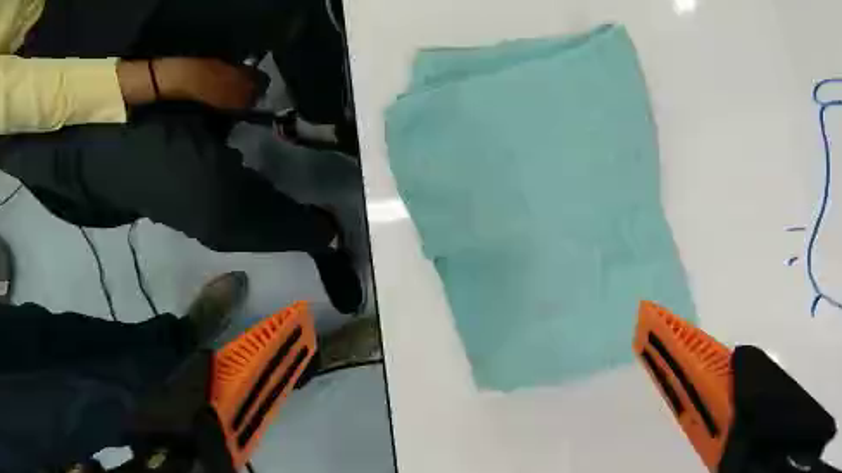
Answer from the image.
length (the green towel): 242 mm
the green towel width (real): 171 mm
camera-to-blue light-bulb drawing distance: 273 mm
